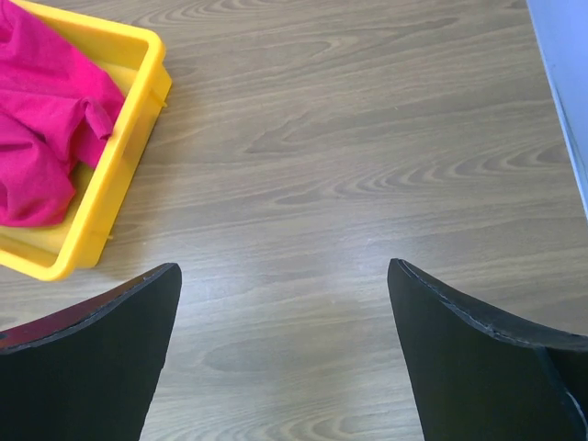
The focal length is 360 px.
Q: Less than 60 cm from the camera: is that where point 480,265 is?
A: yes
Q: Find the distance between point 425,193 and the camera. Use cm.
A: 35
Q: If I'm looking through this camera, how far away is point 278,396? Use cm.
A: 33
Q: For this image, determine the depth of point 25,254. Use cm.
A: 33
Q: Please estimate how far point 420,120 lies from point 425,193. Use cm.
A: 8
